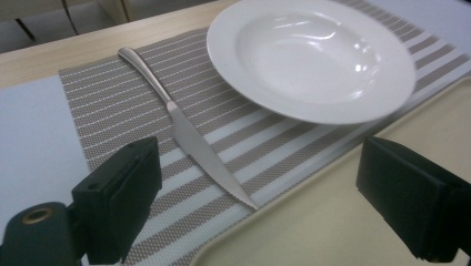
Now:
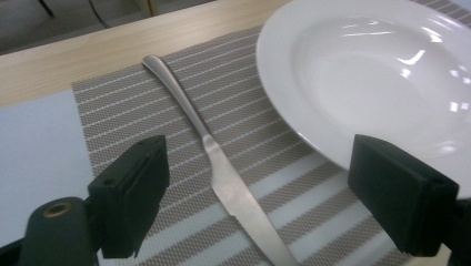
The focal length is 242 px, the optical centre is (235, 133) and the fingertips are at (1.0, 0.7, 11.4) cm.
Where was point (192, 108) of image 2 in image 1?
[160, 84]
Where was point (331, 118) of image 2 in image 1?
[271, 84]
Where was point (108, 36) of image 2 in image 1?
[89, 37]
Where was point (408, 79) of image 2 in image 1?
[326, 53]
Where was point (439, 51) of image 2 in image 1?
[345, 31]
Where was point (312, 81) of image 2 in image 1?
[255, 61]
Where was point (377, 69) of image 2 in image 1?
[302, 49]
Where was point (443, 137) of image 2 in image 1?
[353, 90]
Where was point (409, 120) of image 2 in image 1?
[327, 81]
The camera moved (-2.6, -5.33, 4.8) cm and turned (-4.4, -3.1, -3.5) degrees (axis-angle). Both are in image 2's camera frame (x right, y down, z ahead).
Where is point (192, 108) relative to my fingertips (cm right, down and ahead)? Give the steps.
Same point in image 1: (160, 84)
Lens distortion: small
With the camera's turn undone = (160, 84) rotated by (4.4, 3.1, 3.5) degrees = (177, 61)
Shift in y = 61 - 108 = -47 px
Pixels from centre = 61 - 133 = -72 px
Depth = (focal length · move down - pixels from centre · move ahead) / shift = (242 · (-5.33) - (-72) · 4.8) / (-47) = (-1289.86 - (-345.6)) / (-47) = -944.26 / (-47) = 20.1 cm
Right of the camera = (x - centre x) · depth / focal length = (192 - 235) · 20.1 / 242 = -3.6 cm
Down from the camera = (y - centre y) · depth / focal length = (108 - 133) · 20.1 / 242 = -2.1 cm
From the fingertips = (right, down, depth) - fingertips = (-3.6, -2.1, 20.1) - (1.0, 0.7, 11.4) = (-4.6, -2.8, 8.7) cm
Between the fingers? no
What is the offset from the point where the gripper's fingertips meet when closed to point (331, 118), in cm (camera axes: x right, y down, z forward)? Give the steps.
Same point in image 1: (271, 84)
Lens distortion: small
With the camera's turn undone = (271, 84) rotated by (4.4, 3.1, 3.5) degrees = (289, 67)
Shift in y = 67 - 118 = -51 px
Pixels from centre = 67 - 133 = -66 px
Depth = (focal length · move down - pixels from centre · move ahead) / shift = (242 · (-5.33) - (-66) · 4.8) / (-51) = (-1289.86 - (-316.8)) / (-51) = -973.06 / (-51) = 19.1 cm
Right of the camera = (x - centre x) · depth / focal length = (331 - 235) · 19.1 / 242 = 7.6 cm
Down from the camera = (y - centre y) · depth / focal length = (118 - 133) · 19.1 / 242 = -1.2 cm
From the fingertips = (right, down, depth) - fingertips = (7.6, -1.2, 19.1) - (1.0, 0.7, 11.4) = (6.6, -1.9, 7.7) cm
Between the fingers? no
